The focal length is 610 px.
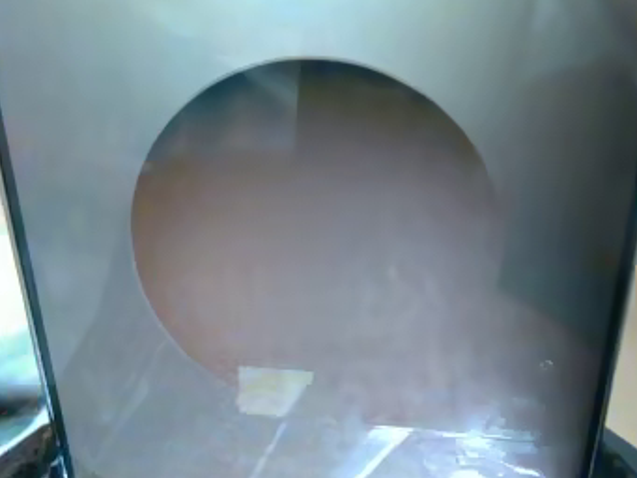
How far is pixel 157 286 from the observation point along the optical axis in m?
0.088

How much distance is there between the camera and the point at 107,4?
2.90 inches

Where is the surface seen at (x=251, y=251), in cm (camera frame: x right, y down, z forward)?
(-0.9, 0.2, 8.6)

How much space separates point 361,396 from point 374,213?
0.098ft

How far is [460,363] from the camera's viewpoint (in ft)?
0.296

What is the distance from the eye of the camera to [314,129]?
0.079 metres

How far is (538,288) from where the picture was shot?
8.5 cm

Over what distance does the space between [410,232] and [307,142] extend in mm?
19

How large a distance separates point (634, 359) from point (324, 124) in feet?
3.168

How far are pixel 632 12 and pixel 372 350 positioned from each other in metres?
0.056

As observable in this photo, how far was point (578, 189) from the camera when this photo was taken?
0.262ft

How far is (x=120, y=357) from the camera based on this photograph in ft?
0.304

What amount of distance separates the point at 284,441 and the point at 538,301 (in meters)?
0.045

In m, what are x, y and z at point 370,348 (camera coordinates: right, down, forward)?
(0.008, 0.016, 0.090)

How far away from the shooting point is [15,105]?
3.12 inches

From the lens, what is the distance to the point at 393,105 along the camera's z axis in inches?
3.03

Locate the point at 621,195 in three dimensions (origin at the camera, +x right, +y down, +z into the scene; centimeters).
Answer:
(4.1, -0.6, 8.0)

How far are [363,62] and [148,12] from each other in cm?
2.7
